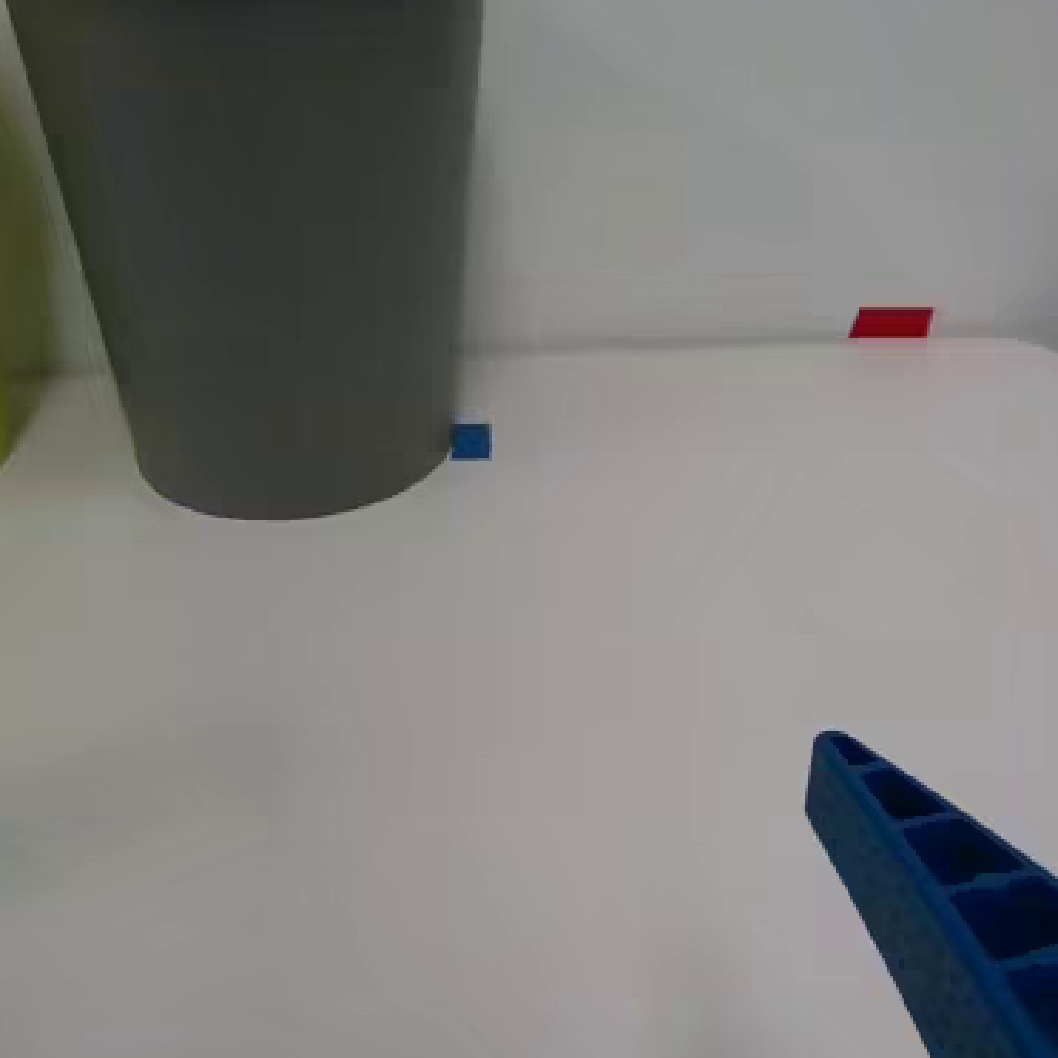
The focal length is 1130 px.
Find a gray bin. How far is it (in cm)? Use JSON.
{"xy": [268, 203], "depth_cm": 41.7}
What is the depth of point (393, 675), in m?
0.40
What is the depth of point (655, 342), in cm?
65.4
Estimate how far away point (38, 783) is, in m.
0.35
